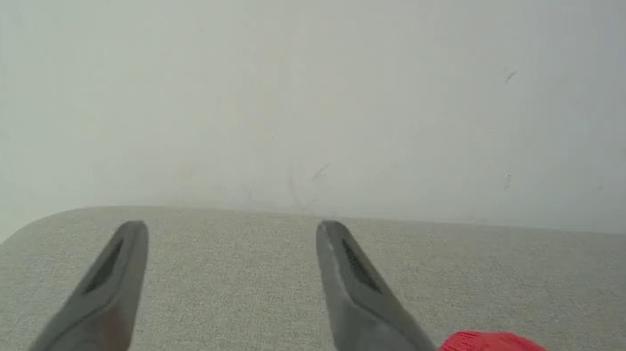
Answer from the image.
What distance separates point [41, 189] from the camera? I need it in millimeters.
608 mm, roughly.

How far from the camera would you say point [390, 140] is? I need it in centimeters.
I'd estimate 55.3 cm.

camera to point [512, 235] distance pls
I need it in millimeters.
The camera is 418 mm from point [512, 235].

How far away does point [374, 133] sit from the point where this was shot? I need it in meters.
0.548 m from the camera.

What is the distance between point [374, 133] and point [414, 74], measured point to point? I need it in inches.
Around 3.3 in, point to point.

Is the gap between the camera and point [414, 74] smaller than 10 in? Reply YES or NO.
NO

